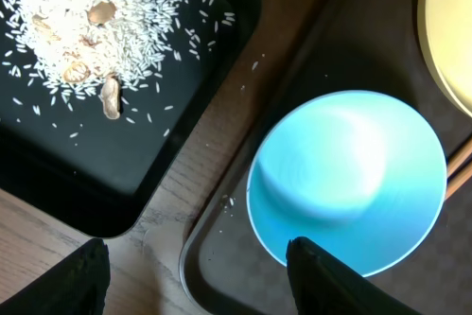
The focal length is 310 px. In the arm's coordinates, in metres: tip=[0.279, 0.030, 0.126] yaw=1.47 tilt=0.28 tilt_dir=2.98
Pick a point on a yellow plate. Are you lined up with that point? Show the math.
Yellow plate: at (456, 7)
Where the gripper would land: (190, 158)
Gap right in the picture: about 0.174 m
Gap up in the picture: about 0.108 m
Picture right, in the arm's axes = (cos(yaw), sin(yaw)) = (cos(1.47), sin(1.47)) = (0.101, 0.995)
Picture up, in the arm's axes = (-sin(yaw), cos(yaw)) = (-0.995, 0.101)
Move = gap right * picture right + gap up * picture up = 0.174 * (0.101, 0.995) + 0.108 * (-0.995, 0.101) = (-0.090, 0.184) m
Goal = tip + move = (0.279, 0.030) + (-0.090, 0.184) = (0.189, 0.214) m
Length of the move = sqrt((-0.090)^2 + 0.184^2) = 0.205 m
Lined up (within 0.02 m)? 0.205 >= 0.02, so no
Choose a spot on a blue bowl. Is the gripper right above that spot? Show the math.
Blue bowl: at (347, 179)
Where the gripper would land: (190, 158)
Gap right in the picture: about 0.117 m
Gap up in the picture: about -0.012 m
Picture right, in the arm's axes = (cos(yaw), sin(yaw)) = (cos(1.47), sin(1.47)) = (0.101, 0.995)
Picture up, in the arm's axes = (-sin(yaw), cos(yaw)) = (-0.995, 0.101)
Move = gap right * picture right + gap up * picture up = 0.117 * (0.101, 0.995) + (-0.012) * (-0.995, 0.101) = (0.024, 0.115) m
Goal = tip + move = (0.279, 0.030) + (0.024, 0.115) = (0.303, 0.145) m
Length of the move = sqrt(0.024^2 + 0.115^2) = 0.117 m
Lined up (within 0.02 m)? 0.117 >= 0.02, so no
